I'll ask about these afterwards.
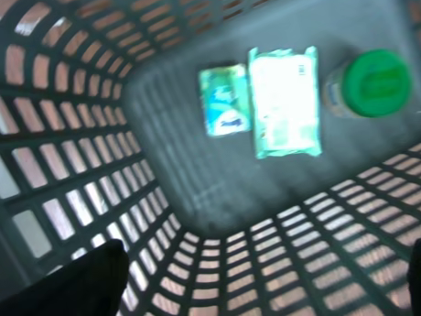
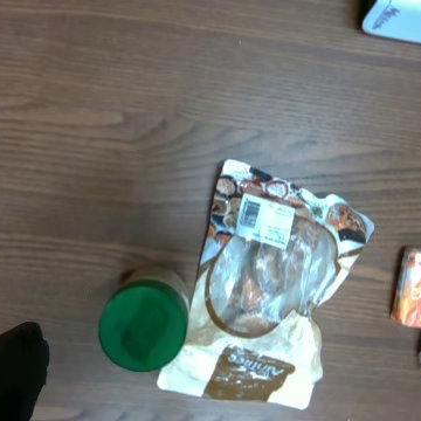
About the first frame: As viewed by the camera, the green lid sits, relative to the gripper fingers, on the right.
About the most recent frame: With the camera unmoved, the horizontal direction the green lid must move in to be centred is right.
